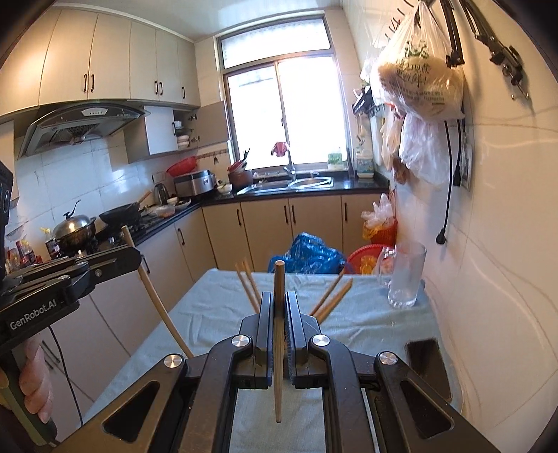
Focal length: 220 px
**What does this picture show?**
It shows a narrow kitchen with beige cabinets, a sink under a bright window and a light blue table holding wooden sticks, a clear pitcher and a black phone-like object, with black gripper or stand parts in the foreground.

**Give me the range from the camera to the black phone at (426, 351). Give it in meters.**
about 0.31 m

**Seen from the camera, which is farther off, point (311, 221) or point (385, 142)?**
point (311, 221)

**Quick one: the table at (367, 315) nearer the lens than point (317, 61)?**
yes

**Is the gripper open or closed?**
It's hard to tell, because the black parts in the foreground don't clearly show whether any jaws are open or closed.

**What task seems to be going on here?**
It may involve handling the wooden sticks at the table, but the exact task isn't clear.

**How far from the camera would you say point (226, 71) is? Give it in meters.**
about 1.79 m

